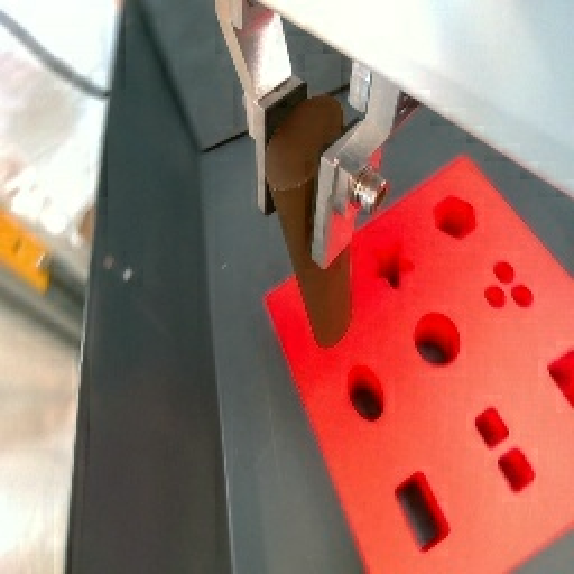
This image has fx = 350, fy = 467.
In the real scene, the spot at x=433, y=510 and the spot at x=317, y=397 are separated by 109 mm, point to point.
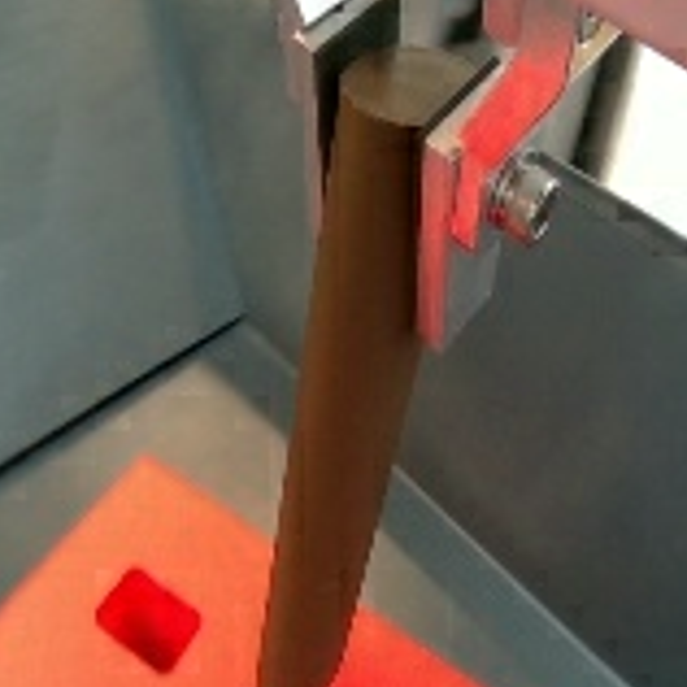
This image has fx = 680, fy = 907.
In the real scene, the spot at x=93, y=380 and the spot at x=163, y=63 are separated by 164 mm, point to point.
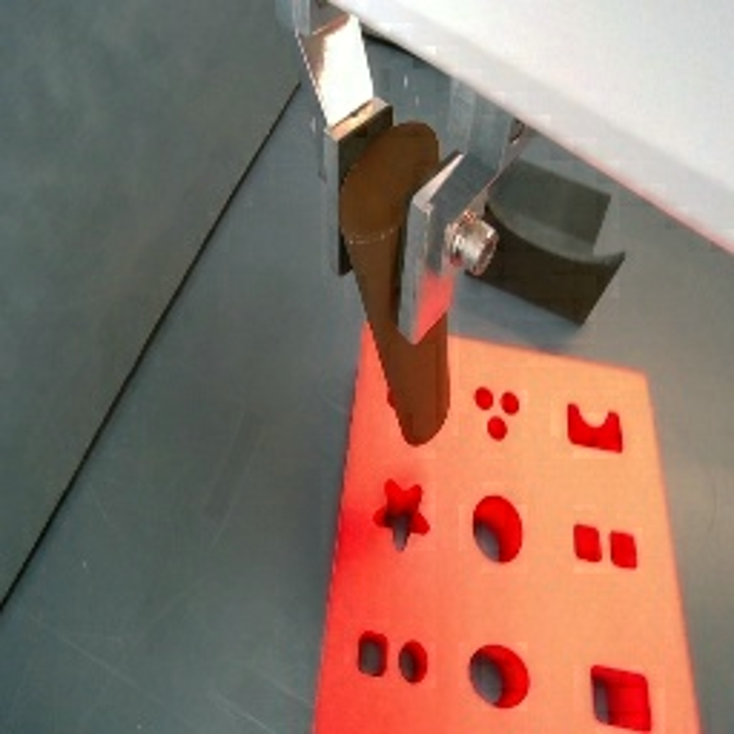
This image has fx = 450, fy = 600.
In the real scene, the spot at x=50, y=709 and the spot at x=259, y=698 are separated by 139 mm, point to point.
